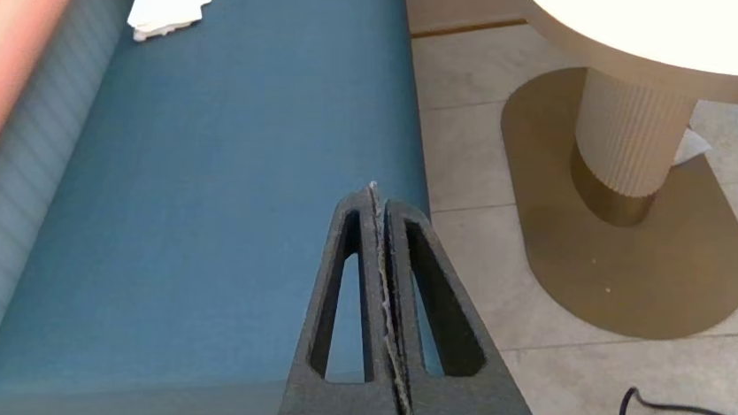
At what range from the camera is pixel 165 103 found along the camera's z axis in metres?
0.939

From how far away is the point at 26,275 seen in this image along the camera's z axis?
76.4 centimetres

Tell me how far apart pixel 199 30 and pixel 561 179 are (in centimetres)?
75.8

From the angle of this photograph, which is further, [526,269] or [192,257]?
[526,269]

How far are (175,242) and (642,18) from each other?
58.7 centimetres

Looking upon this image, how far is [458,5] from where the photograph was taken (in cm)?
161.1

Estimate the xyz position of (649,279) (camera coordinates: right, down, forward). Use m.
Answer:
(0.475, 0.123, 1.017)

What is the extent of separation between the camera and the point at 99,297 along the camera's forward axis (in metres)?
0.718

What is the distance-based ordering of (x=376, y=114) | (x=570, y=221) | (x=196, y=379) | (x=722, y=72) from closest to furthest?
1. (x=722, y=72)
2. (x=196, y=379)
3. (x=376, y=114)
4. (x=570, y=221)

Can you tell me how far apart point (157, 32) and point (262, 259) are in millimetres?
597

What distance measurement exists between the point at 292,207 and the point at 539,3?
1.383 ft

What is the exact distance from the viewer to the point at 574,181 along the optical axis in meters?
1.178

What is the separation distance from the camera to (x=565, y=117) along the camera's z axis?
1.292m

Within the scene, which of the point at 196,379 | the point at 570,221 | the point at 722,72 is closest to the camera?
the point at 722,72

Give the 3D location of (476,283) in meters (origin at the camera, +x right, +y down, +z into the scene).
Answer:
(0.192, 0.138, 1.061)

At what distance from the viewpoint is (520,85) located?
4.526ft

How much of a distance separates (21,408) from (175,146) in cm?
42.2

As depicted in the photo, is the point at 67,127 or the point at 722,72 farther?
the point at 67,127

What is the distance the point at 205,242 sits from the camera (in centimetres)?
74.3

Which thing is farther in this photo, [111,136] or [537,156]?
[537,156]

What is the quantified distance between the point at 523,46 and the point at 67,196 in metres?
1.107

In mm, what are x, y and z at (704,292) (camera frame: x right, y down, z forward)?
(553, 142, 992)

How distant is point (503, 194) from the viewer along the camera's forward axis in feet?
3.890
